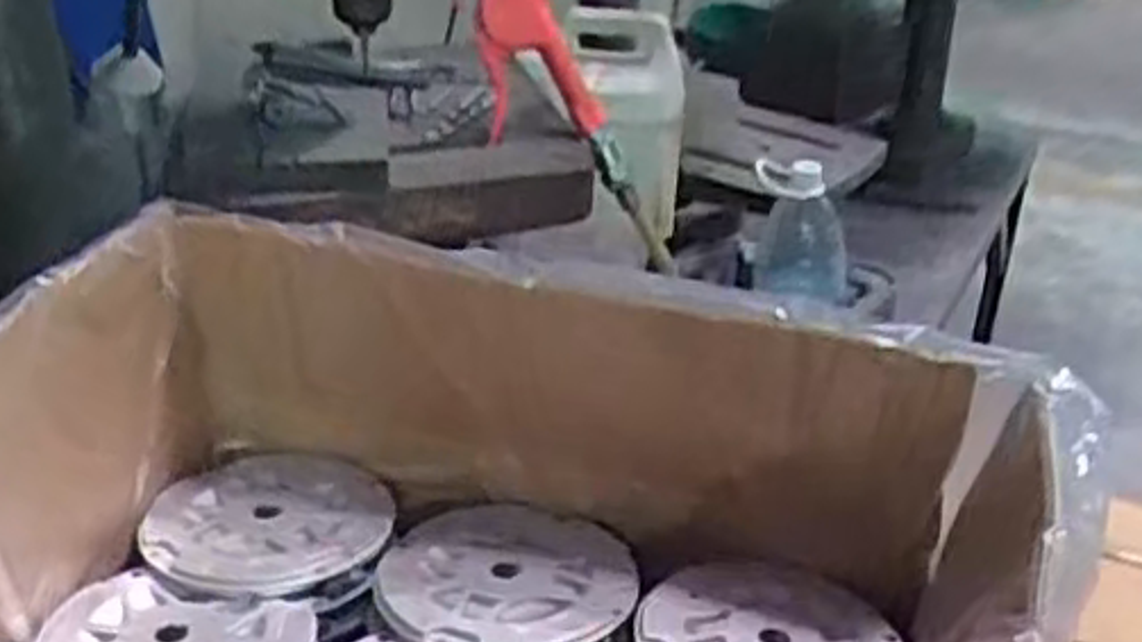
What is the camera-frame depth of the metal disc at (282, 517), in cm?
79.1
